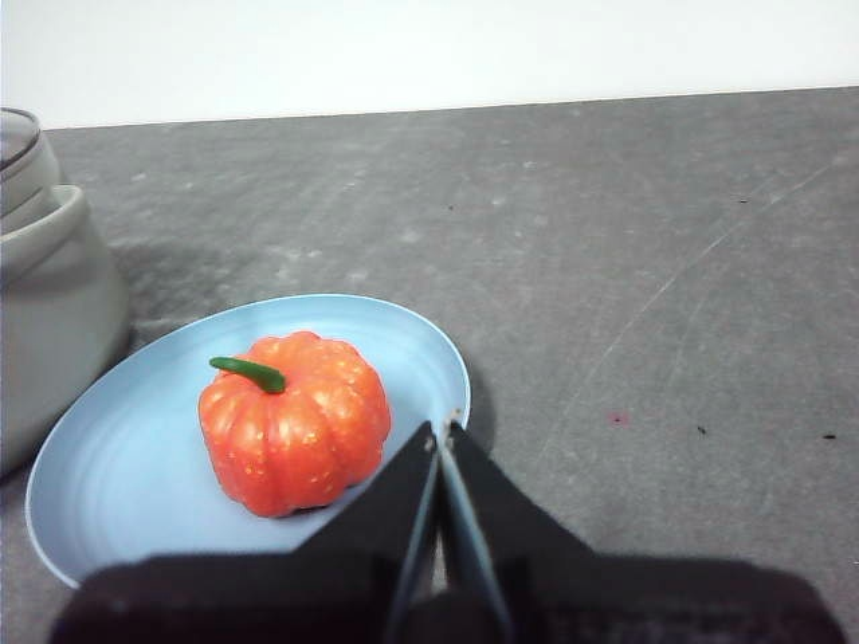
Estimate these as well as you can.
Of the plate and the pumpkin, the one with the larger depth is the plate.
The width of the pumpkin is 7.4 centimeters.
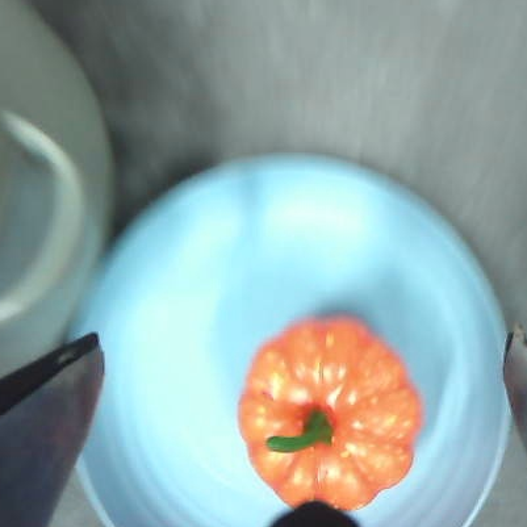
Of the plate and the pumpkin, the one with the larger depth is the plate.
